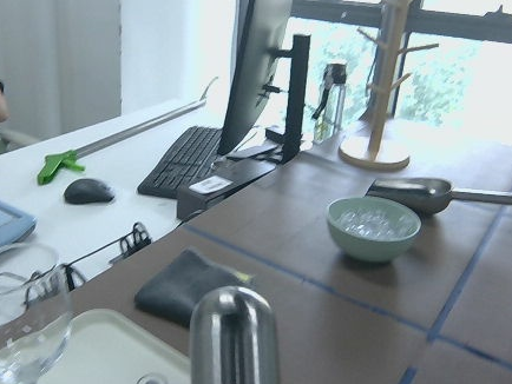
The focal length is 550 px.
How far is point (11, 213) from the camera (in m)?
0.922
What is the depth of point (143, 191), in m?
1.019
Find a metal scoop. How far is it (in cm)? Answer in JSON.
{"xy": [428, 196], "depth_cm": 78.2}
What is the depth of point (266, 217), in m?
0.782
